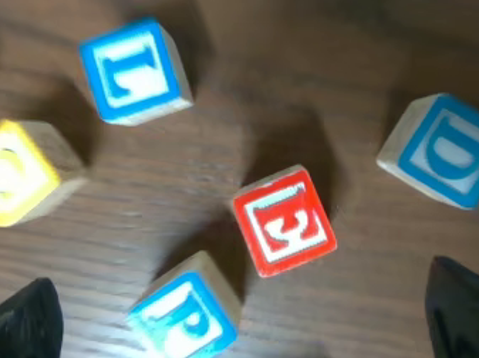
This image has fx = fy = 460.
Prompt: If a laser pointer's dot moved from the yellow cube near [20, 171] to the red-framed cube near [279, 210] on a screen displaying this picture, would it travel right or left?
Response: right

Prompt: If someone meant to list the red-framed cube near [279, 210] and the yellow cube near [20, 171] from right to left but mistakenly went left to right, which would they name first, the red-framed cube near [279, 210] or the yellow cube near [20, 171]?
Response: the yellow cube

